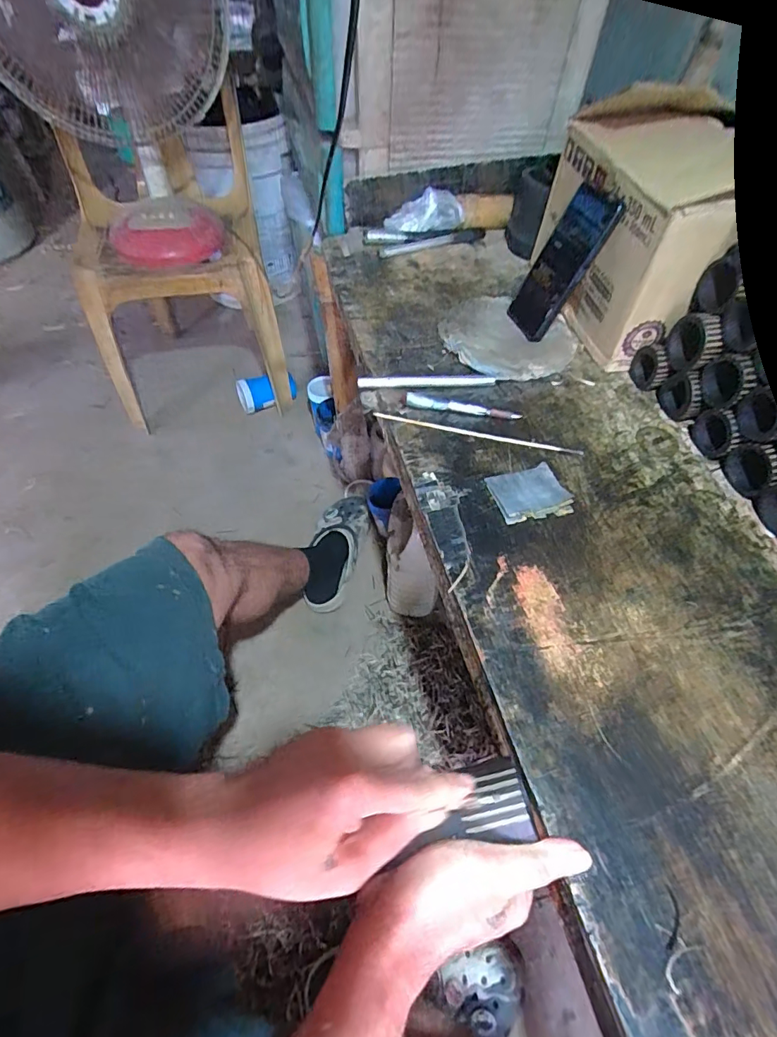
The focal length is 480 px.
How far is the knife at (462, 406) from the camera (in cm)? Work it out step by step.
Edge pixels: (404, 398), (519, 419)
True span parallel to the image plane ~ 13.0 cm
Apparent span = sqrt((519 - 404)**2 + (419 - 398)**2) = 117 px
Distance from the camera = focal length * true span / apparent span = 480 * 13.0 / 117 = 53.3 cm
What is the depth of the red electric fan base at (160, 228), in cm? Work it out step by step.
Edge pixels: (109, 237), (225, 228)
True span parallel to the image plane ~ 24.9 cm
Apparent span = sqrt((225 - 109)**2 + (237 - 228)**2) = 116 px
Distance from the camera = focal length * true span / apparent span = 480 * 24.9 / 116 = 103.0 cm
